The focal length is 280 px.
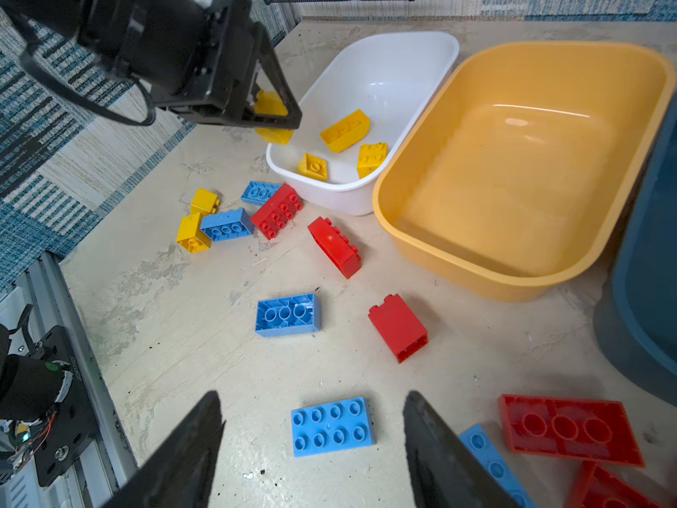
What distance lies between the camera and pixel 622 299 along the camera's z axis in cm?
18.0

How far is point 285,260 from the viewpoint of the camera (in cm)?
34.5

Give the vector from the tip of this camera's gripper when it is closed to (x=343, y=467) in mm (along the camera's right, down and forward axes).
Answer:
(11, 110, 137)

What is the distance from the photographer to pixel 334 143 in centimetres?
38.6

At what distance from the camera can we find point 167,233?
0.43 metres

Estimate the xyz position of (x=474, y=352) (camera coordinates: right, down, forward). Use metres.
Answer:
(0.111, 0.076, 0.248)

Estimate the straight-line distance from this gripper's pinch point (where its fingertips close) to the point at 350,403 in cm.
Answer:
15.2

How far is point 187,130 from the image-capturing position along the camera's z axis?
62.5 centimetres

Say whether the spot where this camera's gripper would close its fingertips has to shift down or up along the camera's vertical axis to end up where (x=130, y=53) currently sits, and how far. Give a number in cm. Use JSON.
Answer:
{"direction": "up", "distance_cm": 15.8}

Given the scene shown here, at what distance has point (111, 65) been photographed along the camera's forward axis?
15.5 cm

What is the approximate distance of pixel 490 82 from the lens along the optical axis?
33.9 centimetres

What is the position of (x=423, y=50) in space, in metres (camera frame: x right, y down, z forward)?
(0.109, -0.250, 0.385)

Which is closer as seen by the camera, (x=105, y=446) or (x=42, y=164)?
(x=105, y=446)

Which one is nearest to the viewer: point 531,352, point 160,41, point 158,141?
point 160,41

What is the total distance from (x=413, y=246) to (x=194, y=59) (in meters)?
0.20

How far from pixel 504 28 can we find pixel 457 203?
30.6 centimetres

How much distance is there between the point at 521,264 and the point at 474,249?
39 millimetres

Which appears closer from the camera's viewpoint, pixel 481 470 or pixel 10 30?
pixel 481 470

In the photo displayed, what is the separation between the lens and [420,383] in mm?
247

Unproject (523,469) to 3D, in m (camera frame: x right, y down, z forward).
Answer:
(0.124, 0.137, 0.208)

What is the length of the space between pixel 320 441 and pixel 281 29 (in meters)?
0.82

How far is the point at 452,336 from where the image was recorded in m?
0.26

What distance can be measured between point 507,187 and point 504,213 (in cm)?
3.1

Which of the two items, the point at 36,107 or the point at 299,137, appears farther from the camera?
the point at 36,107

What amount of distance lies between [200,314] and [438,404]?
274 mm

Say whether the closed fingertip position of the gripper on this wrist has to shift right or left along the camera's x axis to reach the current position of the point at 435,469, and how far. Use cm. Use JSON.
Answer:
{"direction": "right", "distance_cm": 3.3}

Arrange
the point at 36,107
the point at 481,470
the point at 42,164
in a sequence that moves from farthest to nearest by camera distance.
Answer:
1. the point at 42,164
2. the point at 36,107
3. the point at 481,470
